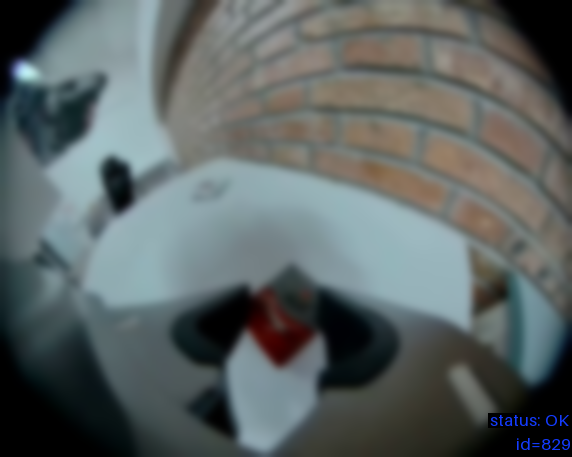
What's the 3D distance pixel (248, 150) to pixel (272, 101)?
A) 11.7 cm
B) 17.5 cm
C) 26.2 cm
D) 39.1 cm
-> B) 17.5 cm
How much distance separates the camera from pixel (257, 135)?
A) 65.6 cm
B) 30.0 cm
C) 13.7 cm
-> B) 30.0 cm
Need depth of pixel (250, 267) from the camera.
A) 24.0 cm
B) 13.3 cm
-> B) 13.3 cm
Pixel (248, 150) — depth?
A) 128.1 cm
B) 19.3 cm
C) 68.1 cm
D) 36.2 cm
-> D) 36.2 cm
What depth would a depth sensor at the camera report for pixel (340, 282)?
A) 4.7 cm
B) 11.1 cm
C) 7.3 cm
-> B) 11.1 cm
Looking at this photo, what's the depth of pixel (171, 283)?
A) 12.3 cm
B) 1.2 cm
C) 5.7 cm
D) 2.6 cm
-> A) 12.3 cm
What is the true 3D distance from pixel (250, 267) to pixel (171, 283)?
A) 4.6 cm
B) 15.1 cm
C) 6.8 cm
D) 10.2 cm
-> D) 10.2 cm
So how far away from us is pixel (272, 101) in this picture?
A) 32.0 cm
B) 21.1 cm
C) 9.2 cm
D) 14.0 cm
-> B) 21.1 cm
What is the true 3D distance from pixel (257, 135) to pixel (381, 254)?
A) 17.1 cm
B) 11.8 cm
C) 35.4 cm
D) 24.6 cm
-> C) 35.4 cm
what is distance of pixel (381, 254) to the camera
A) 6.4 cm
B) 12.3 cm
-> B) 12.3 cm
